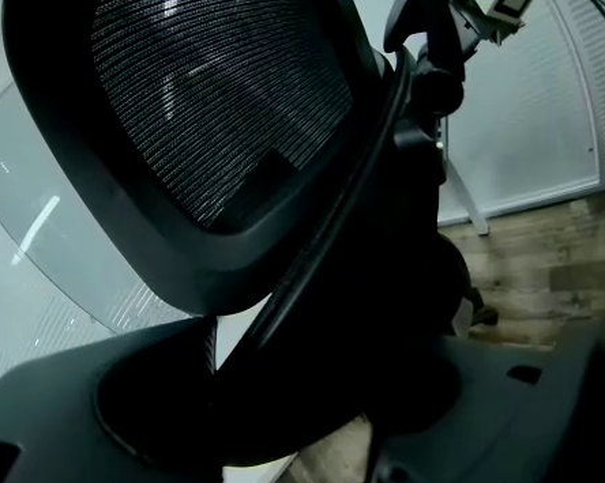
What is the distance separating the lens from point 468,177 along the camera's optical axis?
738mm

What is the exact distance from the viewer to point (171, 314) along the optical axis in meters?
0.685

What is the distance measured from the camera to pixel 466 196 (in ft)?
2.552

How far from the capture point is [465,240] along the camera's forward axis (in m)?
1.024

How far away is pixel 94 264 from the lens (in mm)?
545

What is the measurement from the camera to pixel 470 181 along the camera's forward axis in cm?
74.0

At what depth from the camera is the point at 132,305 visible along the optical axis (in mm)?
616

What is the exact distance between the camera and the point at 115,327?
57.3 centimetres

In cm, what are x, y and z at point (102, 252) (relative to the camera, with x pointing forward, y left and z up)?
(56.3, 73.1, -6.2)

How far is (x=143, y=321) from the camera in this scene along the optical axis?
633 mm
